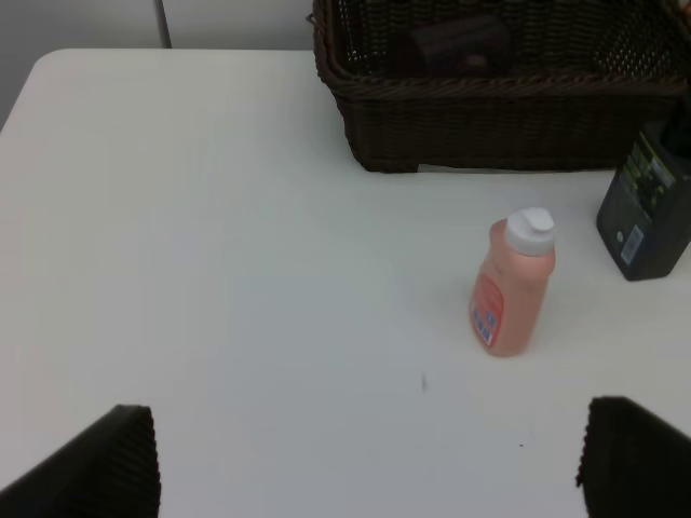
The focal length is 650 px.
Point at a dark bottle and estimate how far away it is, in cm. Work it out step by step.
Pixel: (644, 216)
Edge pixels: (644, 125), (644, 278)
Size in the image = 278 − 125 = 153 px
True size ≈ 11.1 cm
Distance from the camera = focal length × true size ÷ size in the image = 650 × 11.1 ÷ 153 = 47.2 cm
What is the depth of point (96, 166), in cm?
55.7
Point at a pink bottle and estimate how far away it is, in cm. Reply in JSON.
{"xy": [510, 288], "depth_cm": 39.3}
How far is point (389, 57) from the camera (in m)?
0.666
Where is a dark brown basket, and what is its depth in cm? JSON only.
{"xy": [603, 67], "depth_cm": 66.0}
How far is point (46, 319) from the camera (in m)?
0.455
